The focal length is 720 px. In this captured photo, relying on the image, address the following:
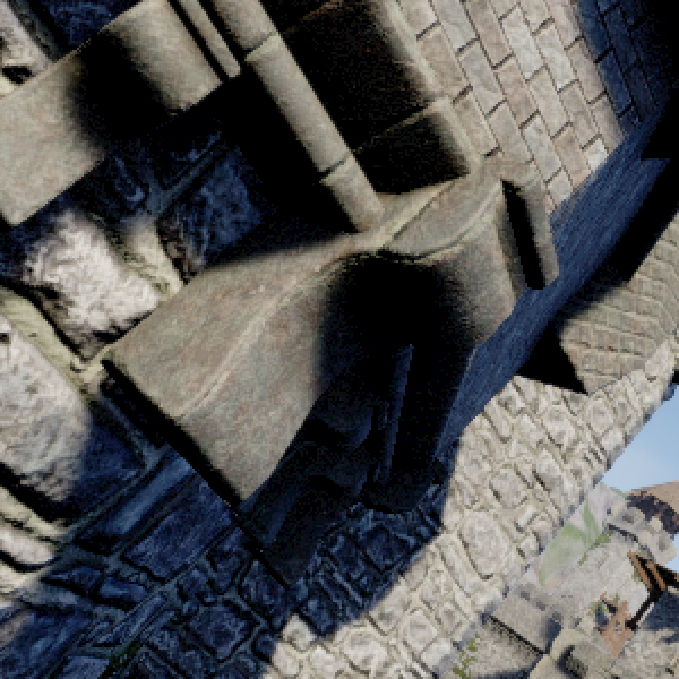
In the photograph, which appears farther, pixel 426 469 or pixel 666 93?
pixel 426 469

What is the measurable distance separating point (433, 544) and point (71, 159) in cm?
740

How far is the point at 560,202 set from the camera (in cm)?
288

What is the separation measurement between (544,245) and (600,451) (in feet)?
26.7

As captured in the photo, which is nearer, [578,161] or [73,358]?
[73,358]

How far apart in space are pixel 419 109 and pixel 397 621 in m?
7.43

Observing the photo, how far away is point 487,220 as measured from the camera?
7.65 ft

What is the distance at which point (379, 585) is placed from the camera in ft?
27.6

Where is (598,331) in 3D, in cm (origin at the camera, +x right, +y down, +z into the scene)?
(200, -8, 563)

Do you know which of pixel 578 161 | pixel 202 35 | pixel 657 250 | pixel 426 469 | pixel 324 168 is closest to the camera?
pixel 202 35

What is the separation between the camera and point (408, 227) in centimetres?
237

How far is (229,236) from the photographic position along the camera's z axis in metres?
2.64

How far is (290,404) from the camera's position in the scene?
2.53 meters

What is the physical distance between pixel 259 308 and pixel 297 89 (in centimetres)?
71

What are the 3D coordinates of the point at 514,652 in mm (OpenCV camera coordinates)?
(13863, 24561, 59828)

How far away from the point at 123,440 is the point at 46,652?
1.37 m

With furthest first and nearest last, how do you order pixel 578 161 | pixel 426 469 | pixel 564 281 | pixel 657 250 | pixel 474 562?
pixel 474 562 > pixel 657 250 > pixel 426 469 > pixel 564 281 > pixel 578 161

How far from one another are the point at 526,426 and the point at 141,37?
7967mm

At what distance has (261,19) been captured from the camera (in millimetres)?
2137

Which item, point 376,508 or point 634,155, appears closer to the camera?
point 634,155

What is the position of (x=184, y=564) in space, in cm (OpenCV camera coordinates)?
(-87, 125, 416)

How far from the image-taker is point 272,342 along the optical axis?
2399 millimetres

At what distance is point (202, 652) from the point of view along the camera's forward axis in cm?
743
